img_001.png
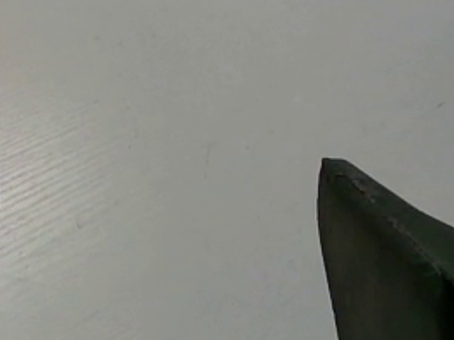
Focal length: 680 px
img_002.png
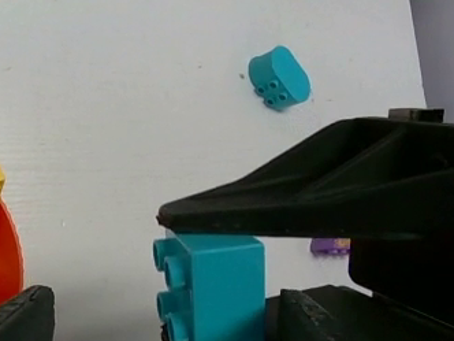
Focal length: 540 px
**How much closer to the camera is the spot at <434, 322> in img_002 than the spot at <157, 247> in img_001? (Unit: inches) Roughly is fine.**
9 inches

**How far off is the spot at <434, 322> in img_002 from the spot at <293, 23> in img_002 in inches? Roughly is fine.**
roughly 20 inches

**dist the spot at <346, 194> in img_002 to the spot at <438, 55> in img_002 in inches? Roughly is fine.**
roughly 32 inches

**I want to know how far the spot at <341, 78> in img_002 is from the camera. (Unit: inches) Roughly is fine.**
roughly 27 inches

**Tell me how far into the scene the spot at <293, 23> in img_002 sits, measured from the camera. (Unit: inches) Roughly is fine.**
roughly 25 inches

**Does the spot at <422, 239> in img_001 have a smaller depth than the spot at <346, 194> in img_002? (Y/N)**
Y

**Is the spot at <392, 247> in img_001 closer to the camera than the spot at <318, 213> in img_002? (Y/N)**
Y

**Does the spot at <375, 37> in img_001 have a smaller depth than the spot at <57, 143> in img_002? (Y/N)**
N

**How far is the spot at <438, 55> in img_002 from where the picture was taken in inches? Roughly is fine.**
roughly 35 inches

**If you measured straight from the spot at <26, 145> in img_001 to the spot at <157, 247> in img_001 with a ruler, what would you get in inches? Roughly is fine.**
roughly 4 inches

